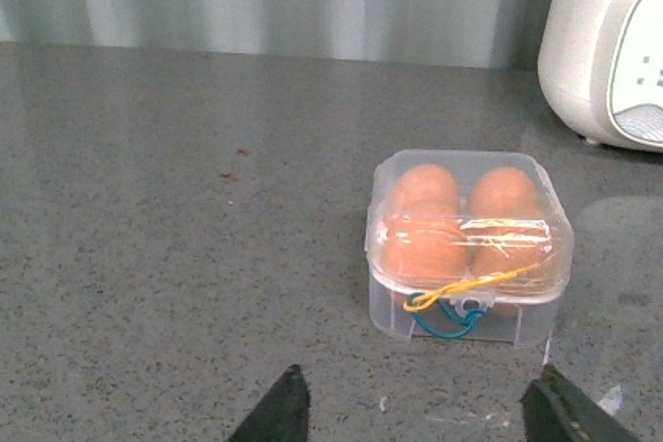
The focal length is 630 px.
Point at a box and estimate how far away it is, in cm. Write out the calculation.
Pixel: (468, 230)
Edge pixels: (365, 242), (571, 251)
Apparent size = sqrt((571 - 365)**2 + (251 - 242)**2) = 206 px
True size ~ 10.0 cm
Distance from the camera = focal length * true size / apparent size = 630 * 10.0 / 206 = 30.6 cm
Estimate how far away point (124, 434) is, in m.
0.26
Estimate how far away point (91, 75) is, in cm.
65.5
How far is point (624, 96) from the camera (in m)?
0.48
